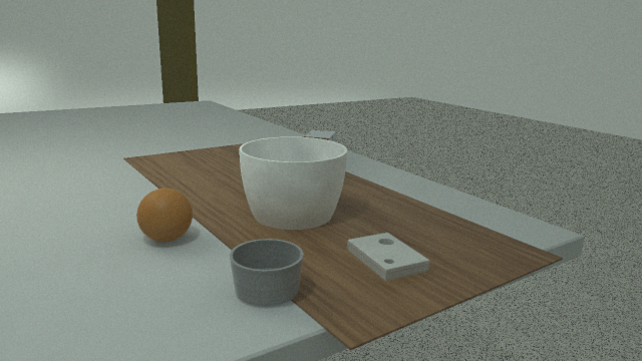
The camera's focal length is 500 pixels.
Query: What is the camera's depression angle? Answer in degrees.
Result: 17
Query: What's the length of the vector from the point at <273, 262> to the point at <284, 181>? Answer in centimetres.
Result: 10.6
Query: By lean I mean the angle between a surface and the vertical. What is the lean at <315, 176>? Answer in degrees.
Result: 3
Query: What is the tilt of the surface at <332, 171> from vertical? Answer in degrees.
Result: 3
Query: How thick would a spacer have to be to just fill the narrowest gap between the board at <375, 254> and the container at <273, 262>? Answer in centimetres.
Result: 7.5
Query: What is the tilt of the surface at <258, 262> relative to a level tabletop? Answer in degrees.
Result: 83
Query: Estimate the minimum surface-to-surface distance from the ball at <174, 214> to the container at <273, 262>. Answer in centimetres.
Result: 9.8
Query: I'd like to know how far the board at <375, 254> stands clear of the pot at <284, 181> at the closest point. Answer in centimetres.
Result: 6.1
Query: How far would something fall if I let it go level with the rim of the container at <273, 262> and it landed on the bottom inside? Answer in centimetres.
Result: 2.7
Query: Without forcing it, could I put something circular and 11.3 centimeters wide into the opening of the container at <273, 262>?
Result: No
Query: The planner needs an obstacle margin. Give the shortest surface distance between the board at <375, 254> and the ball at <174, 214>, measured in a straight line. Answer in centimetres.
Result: 16.7
